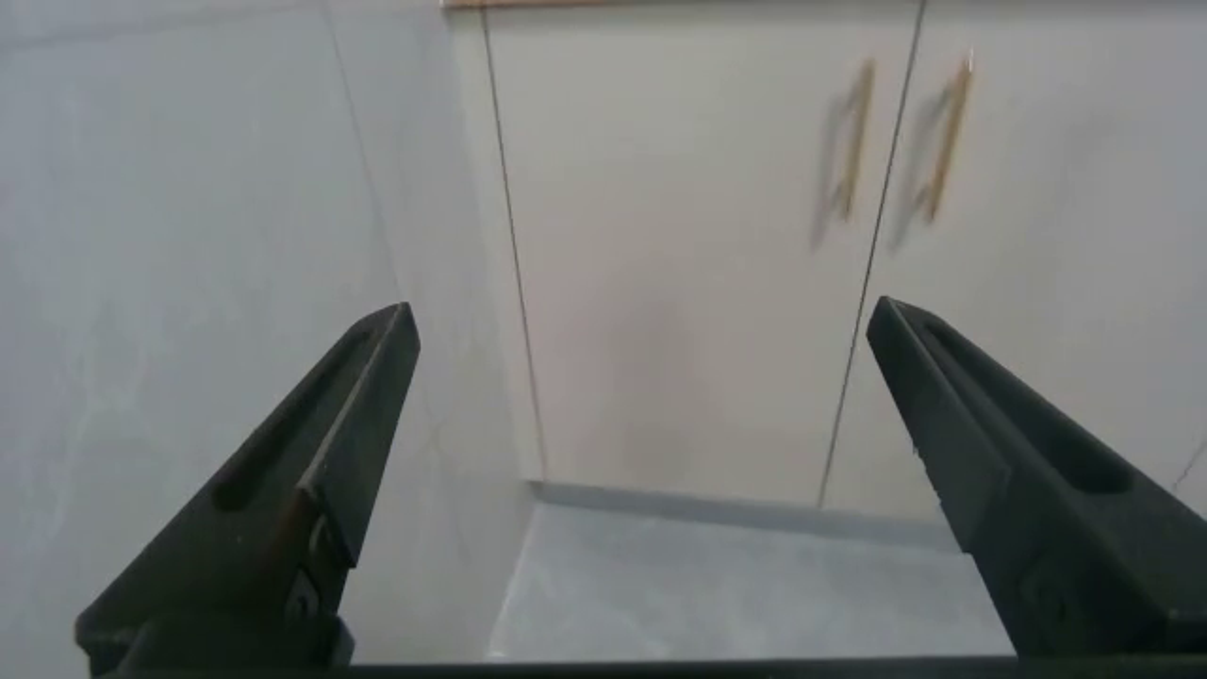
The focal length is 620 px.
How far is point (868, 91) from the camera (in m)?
0.571
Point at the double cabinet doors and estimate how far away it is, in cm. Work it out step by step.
Location: (698, 283)
Edge pixels: (521, 259), (868, 253)
Span in pixels = √((868 - 521)² + (259 - 253)²) = 347 px
Physical span ≈ 39.4 cm
Depth = focal length × physical span / span in pixels = 620 × 39.4 / 347 = 70.4 cm
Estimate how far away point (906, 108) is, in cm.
57.9
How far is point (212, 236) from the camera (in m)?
0.374
